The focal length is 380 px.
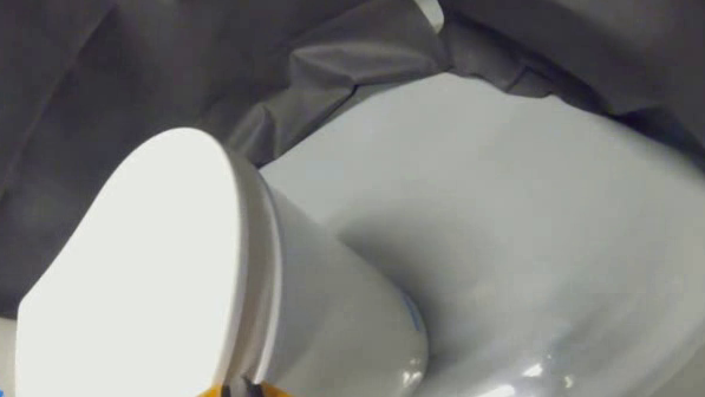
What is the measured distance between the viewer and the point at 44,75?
58.5 centimetres

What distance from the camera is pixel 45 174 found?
0.699 m

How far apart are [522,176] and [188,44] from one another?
0.756 m

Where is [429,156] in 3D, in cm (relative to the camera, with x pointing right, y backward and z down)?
(14.3, -68.3, -8.7)

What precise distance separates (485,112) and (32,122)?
95.1 cm

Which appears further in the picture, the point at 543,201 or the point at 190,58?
the point at 190,58

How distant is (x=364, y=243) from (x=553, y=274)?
337 mm

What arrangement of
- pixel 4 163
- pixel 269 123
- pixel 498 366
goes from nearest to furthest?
pixel 498 366 → pixel 4 163 → pixel 269 123

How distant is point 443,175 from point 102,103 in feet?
2.479

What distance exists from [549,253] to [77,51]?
98.3cm

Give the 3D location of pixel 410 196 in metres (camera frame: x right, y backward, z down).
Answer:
(0.103, -0.665, -0.005)

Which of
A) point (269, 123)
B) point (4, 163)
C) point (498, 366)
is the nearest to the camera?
point (498, 366)

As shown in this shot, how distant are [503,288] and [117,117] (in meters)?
0.891

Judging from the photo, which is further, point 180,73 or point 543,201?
point 180,73

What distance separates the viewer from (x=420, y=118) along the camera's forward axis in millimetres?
736

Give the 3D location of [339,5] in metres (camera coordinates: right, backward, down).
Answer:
(0.006, -0.713, -0.468)

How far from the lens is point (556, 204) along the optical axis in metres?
0.507

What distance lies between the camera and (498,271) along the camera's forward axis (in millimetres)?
516

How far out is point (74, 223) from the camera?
81.5cm

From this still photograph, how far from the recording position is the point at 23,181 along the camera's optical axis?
0.664 meters

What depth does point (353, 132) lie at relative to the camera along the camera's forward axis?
0.830 metres

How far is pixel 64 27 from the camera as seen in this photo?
0.560m

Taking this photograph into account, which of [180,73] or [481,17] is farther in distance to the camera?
[180,73]
